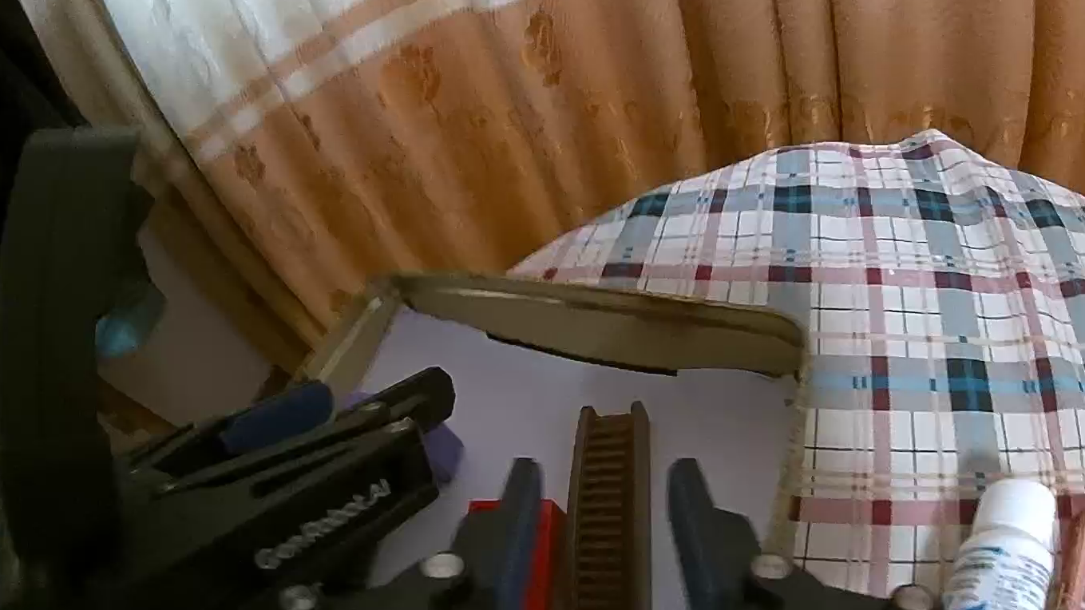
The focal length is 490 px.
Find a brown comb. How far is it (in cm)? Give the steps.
Location: (608, 538)
Opposite edges: (564, 546), (651, 546)
Size in the image = 651 - 564 = 87 px
Real size ≈ 2.7 cm
Distance from the camera = focal length · real size / size in the image = 490 · 2.7 / 87 = 15.2 cm
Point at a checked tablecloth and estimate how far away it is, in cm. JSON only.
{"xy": [954, 315], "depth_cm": 17.5}
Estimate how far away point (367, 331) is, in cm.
21.9
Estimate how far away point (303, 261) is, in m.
0.78
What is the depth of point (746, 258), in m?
0.23
